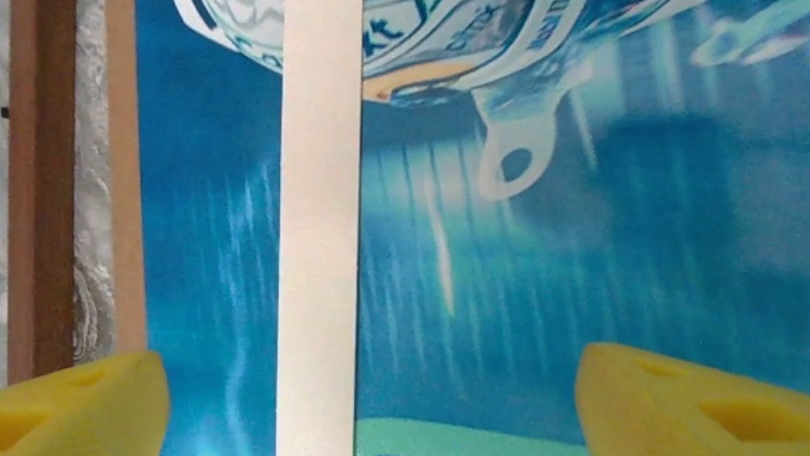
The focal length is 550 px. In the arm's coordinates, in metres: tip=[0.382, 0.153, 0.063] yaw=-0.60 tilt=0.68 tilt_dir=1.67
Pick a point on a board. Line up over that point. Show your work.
Board: at (584, 24)
Where the gripper would land: (455, 322)
Gap right in the image ≈ 0.033 m
Gap up in the image ≈ 0.067 m
Image right, in the arm's axes = (cos(yaw), sin(yaw)) = (cos(-0.60), sin(-0.60)) = (0.825, -0.565)
Image up, in the arm's axes = (-sin(yaw), cos(yaw)) = (0.565, 0.825)
Move = gap right × image right + gap up × image up = 0.033 × (0.825, -0.565) + 0.067 × (0.565, 0.825) = (0.065, 0.037) m
Target = tip + move = (0.382, 0.153) + (0.065, 0.037) = (0.447, 0.190) m
Length of the move = √(0.065² + 0.037²) = 0.075 m
Already lined up (within 0.02 m)? 0.075 ≥ 0.02, so no
